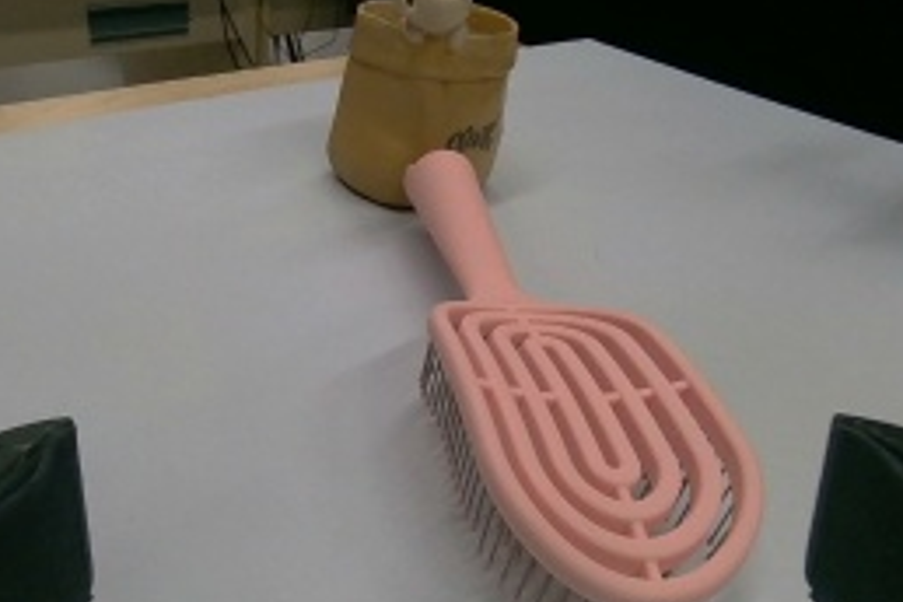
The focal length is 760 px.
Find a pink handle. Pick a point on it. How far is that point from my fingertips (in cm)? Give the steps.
Where the fingertips would meet: at (433, 449), depth ≈ 11.4 cm
Pink handle: at (442, 183), depth ≈ 30.9 cm
Forward = object depth - fingertip depth = 30.9 - 11.4 = 19.5 cm
Right of the fingertips ≈ 2.1 cm
Down from the fingertips ≈ -9.5 cm
Straight-line distance = √(forward² + right² + down²) = √(19.5² + 2.1² + (-9.5)²) = 21.8 cm
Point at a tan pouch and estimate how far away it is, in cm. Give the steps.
Pixel: (421, 96)
Edges: (339, 86), (501, 118)
Apparent span = √((501 - 339)² + (118 - 86)²) = 165 px
Real span ≈ 7.6 cm
Depth = focal length × real span / apparent span = 760 × 7.6 / 165 = 35.0 cm
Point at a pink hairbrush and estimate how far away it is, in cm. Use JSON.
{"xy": [600, 456], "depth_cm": 18.8}
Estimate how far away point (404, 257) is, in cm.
32.5
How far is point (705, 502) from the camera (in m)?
0.180
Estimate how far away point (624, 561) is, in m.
0.169
